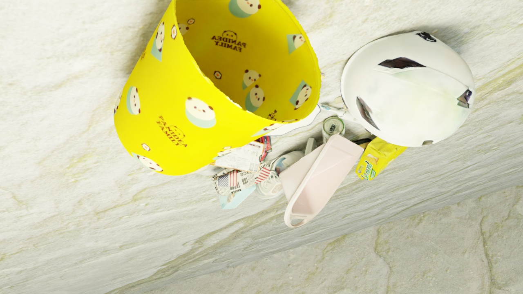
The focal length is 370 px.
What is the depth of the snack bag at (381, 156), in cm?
114.7
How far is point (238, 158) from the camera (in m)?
0.85
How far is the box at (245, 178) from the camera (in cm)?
105.1
